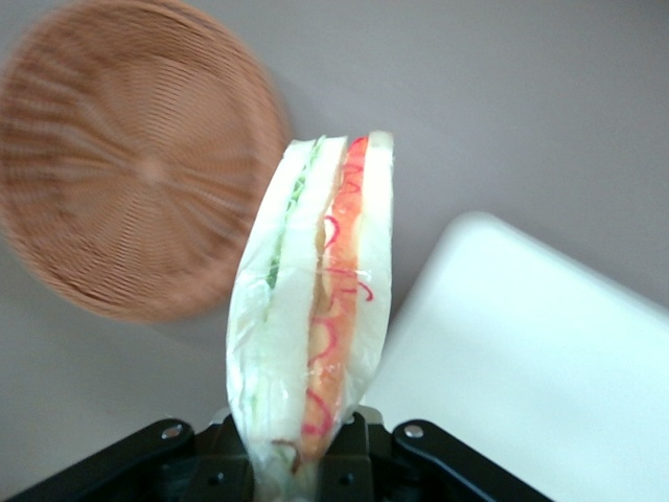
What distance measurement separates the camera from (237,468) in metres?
0.09

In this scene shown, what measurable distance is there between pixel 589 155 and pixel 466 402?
0.27 metres

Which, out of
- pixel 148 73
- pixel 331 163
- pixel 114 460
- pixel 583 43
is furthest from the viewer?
pixel 148 73

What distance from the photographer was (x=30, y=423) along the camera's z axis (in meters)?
0.47

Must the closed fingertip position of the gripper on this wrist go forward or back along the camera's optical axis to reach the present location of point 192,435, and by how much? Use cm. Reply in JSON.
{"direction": "back", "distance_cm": 5.3}

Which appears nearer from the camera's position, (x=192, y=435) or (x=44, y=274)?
(x=192, y=435)

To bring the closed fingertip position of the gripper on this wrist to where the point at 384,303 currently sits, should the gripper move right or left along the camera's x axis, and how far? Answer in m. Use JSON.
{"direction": "right", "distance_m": 0.026}

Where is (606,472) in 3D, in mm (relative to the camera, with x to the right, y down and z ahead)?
(274, 219, 410)

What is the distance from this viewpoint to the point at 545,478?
0.42m

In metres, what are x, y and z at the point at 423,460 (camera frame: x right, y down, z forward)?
(0.021, 0.050, 0.098)

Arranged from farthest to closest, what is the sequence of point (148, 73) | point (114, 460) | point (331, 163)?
point (148, 73) → point (331, 163) → point (114, 460)

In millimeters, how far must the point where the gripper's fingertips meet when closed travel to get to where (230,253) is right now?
254

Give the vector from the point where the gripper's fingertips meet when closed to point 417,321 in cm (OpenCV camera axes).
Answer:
(9.3, 1.3, 24.6)

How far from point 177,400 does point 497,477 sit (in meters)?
0.43

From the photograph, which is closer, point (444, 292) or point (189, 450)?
point (189, 450)

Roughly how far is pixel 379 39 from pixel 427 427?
0.37 meters

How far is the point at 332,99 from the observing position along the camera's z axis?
0.39 metres

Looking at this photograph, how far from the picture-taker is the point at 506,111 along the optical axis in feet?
1.23

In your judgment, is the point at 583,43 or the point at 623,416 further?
the point at 623,416

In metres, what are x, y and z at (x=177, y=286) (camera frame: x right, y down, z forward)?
(-0.158, 0.029, 0.398)

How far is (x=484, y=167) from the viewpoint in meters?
0.39

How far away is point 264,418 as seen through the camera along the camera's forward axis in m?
0.10

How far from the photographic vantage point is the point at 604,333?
1.292 ft

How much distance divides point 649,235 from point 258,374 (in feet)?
1.37

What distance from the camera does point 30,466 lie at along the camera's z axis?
1.557ft

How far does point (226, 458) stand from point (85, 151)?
424 mm

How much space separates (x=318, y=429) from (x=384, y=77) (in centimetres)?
35.5
